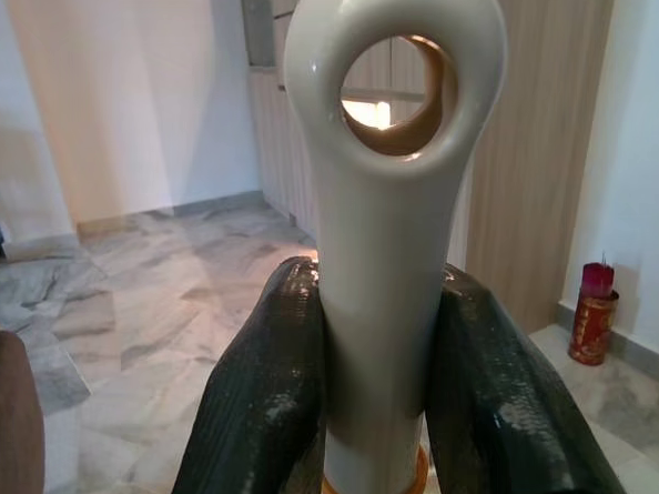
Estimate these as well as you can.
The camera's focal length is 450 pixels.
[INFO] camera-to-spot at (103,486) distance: 102.1 cm
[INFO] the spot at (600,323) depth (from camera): 123.5 cm
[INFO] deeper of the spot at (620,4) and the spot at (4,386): the spot at (620,4)
